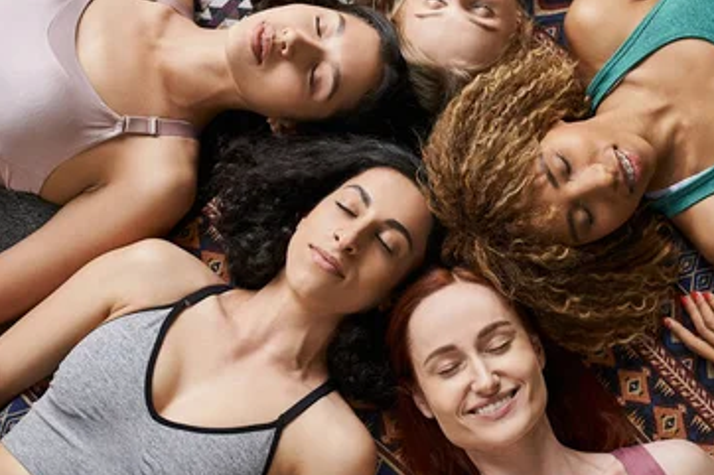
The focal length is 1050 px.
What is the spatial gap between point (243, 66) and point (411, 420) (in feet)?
3.43

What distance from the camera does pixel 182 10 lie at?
3055 millimetres

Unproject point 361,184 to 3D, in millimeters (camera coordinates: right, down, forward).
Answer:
(13, -136, 2675)

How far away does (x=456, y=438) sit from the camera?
264cm

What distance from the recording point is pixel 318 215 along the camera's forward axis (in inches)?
104

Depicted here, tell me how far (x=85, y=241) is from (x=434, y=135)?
971 millimetres

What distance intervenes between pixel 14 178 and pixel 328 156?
0.88 m

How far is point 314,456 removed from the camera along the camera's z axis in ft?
8.78

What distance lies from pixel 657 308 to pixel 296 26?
1.26 metres

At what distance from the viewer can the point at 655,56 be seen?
2.79 m

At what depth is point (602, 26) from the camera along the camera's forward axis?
288 centimetres

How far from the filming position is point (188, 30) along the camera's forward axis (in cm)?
300

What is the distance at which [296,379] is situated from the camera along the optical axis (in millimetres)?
2788

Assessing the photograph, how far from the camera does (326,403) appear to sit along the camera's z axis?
276cm

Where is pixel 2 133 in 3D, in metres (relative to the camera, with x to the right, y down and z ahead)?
(-0.94, -0.28, 2.86)

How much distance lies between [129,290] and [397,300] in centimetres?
70

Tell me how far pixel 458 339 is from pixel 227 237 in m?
0.74

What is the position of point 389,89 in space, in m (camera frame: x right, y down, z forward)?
(0.09, -0.40, 2.83)
